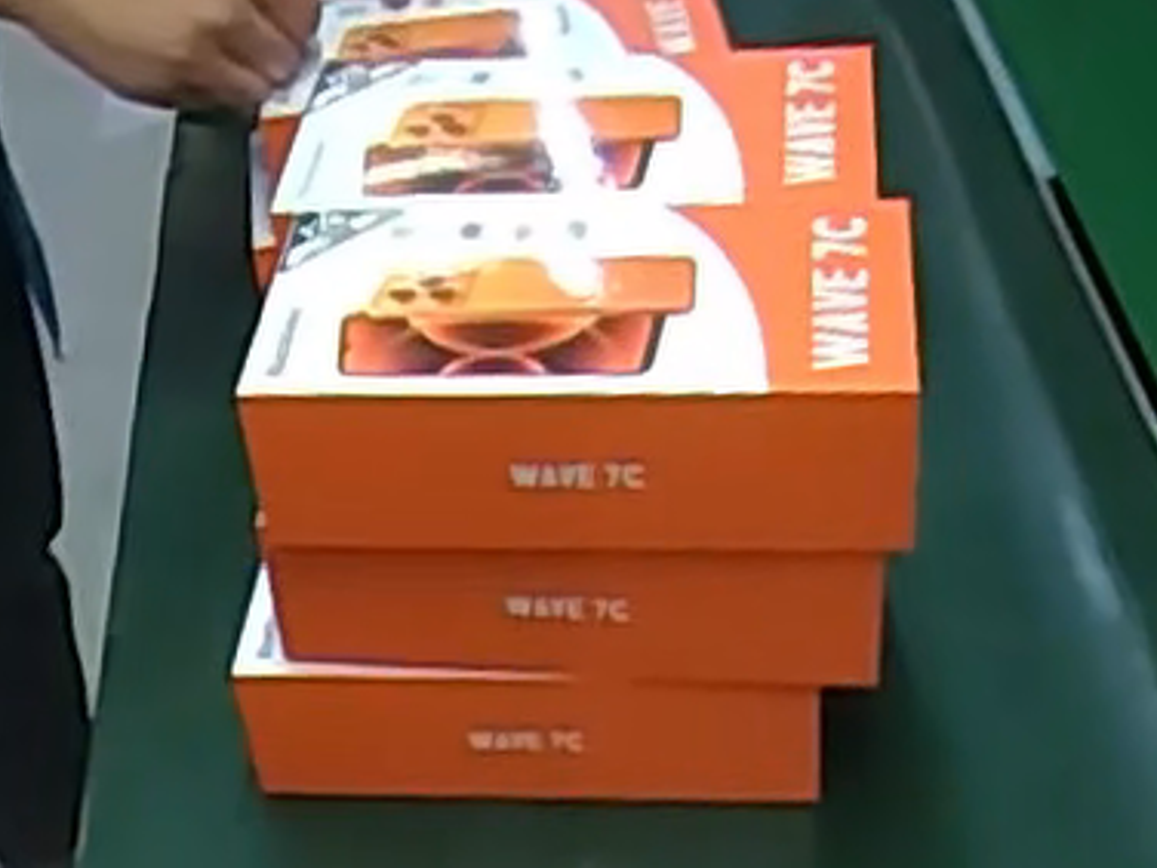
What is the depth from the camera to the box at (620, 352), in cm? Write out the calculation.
Edges: (239, 377), (921, 373)
True span across the line of sight: about 19.4 cm
Apparent span = sqrt((921 - 239)^2 + (377 - 373)^2) = 682 px
Focal length: about 2070 px
Depth = focal length * true span / apparent span = 2070 * 19.4 / 682 = 58.9 cm
